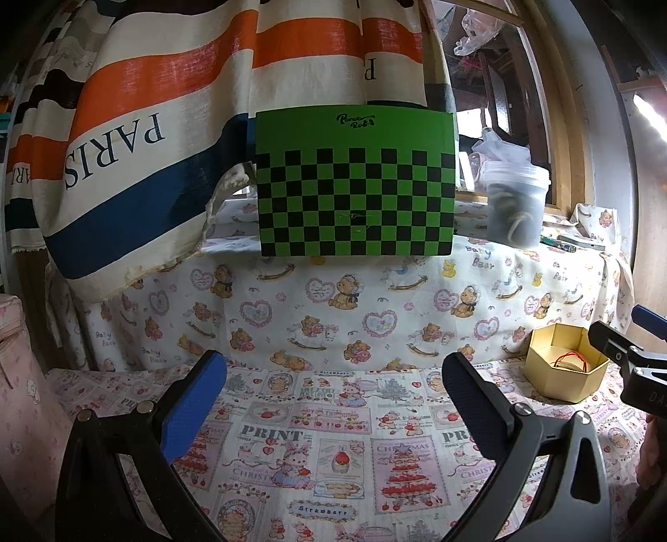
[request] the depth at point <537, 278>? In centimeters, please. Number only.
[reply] 23.7
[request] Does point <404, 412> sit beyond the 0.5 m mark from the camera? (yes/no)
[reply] no
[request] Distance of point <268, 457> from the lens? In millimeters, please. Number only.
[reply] 161
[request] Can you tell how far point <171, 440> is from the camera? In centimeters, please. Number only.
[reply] 5.5
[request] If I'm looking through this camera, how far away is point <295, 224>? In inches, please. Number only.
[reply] 8.4
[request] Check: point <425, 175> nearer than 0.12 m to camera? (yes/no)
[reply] no
